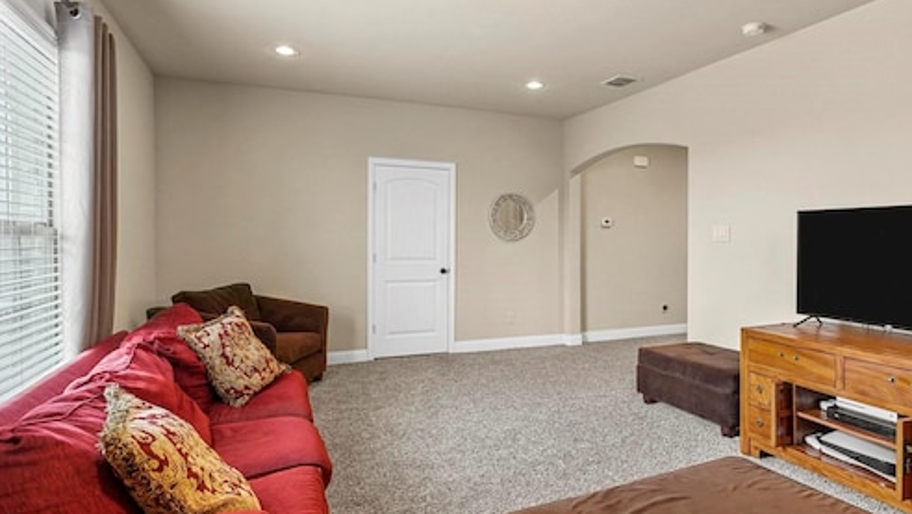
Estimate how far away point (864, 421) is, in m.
2.692
